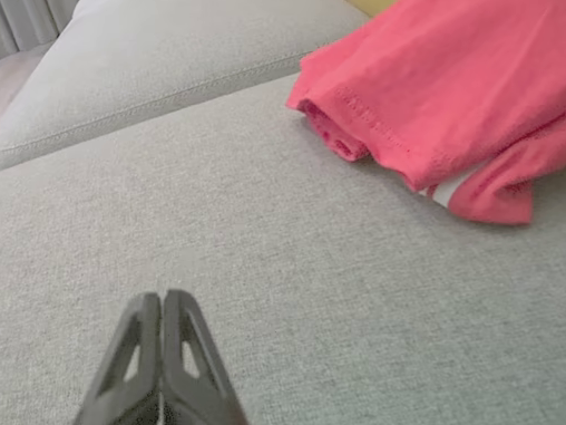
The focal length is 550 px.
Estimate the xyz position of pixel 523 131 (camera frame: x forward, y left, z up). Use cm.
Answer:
(25.1, -9.4, 3.2)

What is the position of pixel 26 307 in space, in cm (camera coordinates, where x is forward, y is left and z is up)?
(25.2, 12.7, -4.7)

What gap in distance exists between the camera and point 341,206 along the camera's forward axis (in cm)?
27.6

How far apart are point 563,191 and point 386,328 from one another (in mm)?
105

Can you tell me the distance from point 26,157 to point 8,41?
3421 millimetres

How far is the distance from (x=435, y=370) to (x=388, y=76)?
15.8 cm

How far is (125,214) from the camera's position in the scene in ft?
1.012

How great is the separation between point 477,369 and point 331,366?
4.7 centimetres

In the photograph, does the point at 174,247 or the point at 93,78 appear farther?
the point at 93,78

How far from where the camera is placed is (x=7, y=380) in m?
0.215

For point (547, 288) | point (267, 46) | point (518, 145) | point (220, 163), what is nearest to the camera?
point (547, 288)

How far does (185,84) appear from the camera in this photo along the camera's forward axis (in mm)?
671

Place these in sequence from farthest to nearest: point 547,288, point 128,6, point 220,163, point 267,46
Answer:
point 128,6 → point 267,46 → point 220,163 → point 547,288

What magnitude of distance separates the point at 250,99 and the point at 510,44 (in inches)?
8.14

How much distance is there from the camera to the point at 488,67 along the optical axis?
27.9cm

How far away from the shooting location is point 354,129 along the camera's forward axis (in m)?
0.293

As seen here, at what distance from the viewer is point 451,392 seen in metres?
0.190

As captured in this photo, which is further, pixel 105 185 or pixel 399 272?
pixel 105 185

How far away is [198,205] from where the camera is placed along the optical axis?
301 millimetres

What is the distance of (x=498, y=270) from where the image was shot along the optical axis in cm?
22.9

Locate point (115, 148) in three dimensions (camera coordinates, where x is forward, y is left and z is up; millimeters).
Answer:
(414, 129, 50)

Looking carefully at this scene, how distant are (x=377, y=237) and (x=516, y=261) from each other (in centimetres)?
5.3

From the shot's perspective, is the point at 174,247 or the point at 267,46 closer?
the point at 174,247
